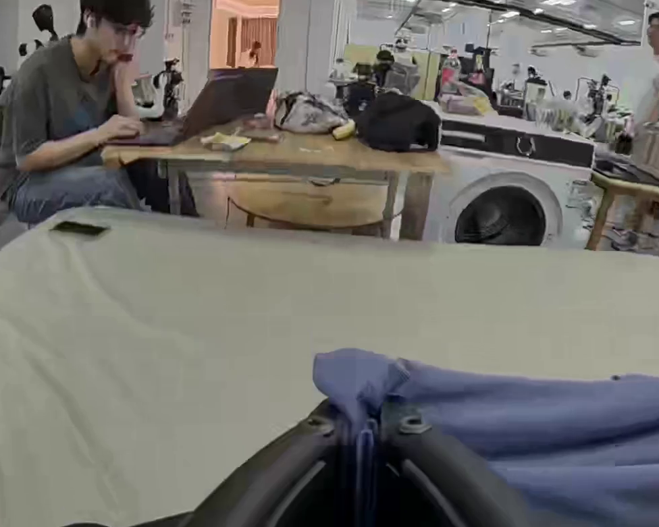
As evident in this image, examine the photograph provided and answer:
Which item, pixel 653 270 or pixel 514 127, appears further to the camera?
pixel 514 127

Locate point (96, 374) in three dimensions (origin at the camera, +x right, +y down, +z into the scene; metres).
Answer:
(-0.277, 0.137, 0.397)

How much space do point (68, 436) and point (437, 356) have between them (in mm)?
440

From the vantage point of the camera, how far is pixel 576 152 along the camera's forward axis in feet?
3.751

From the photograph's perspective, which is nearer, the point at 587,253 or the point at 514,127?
the point at 587,253

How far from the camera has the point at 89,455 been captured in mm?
311

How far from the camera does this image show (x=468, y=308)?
0.551 m

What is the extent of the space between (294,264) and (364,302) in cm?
14.8

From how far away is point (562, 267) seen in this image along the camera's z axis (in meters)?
0.660

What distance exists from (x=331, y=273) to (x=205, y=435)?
335 millimetres

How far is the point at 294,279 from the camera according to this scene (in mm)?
603

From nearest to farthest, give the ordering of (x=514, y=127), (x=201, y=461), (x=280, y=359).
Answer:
(x=201, y=461) < (x=280, y=359) < (x=514, y=127)

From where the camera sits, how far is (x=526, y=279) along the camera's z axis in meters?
0.623

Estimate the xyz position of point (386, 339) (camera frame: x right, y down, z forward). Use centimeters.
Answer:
(7.3, 9.9, 49.1)

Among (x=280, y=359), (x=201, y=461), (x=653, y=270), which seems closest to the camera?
(x=201, y=461)

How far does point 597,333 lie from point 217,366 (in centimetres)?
54.5

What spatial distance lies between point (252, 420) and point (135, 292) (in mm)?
291

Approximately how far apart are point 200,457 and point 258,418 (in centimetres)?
7.4

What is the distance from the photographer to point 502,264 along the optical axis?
0.665 meters

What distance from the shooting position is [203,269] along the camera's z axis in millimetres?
609

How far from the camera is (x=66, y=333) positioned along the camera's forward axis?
44.6 cm

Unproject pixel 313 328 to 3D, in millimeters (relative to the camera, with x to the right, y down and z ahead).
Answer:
(-21, 87, 505)

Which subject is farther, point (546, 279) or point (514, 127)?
point (514, 127)
